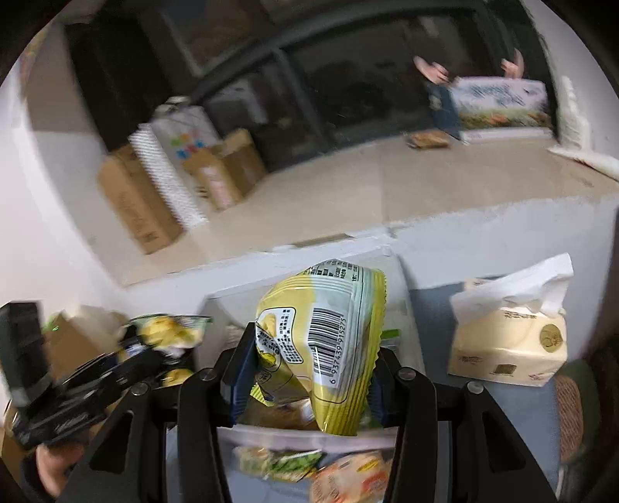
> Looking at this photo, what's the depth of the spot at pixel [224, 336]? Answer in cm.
~36.8 cm
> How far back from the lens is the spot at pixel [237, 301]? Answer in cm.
~36.6 cm
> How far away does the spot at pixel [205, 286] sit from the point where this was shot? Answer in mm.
~490 mm
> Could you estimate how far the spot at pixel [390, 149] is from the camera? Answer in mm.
~546 mm
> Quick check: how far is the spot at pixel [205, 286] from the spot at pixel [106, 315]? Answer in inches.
~43.1 in
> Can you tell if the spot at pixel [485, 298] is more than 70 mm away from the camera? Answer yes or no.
yes
